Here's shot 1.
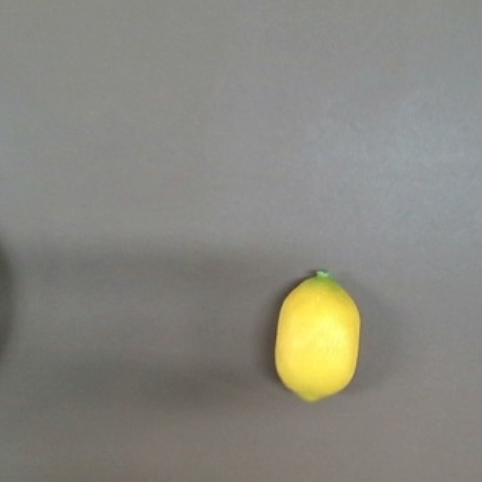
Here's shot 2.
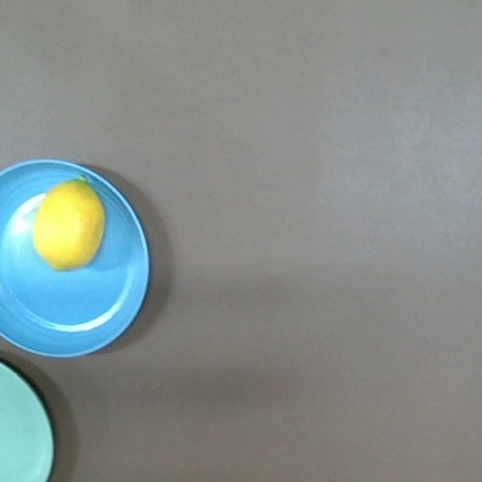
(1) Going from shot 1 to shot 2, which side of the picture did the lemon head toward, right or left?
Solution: left
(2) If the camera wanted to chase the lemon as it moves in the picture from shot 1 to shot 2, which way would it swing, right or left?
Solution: left
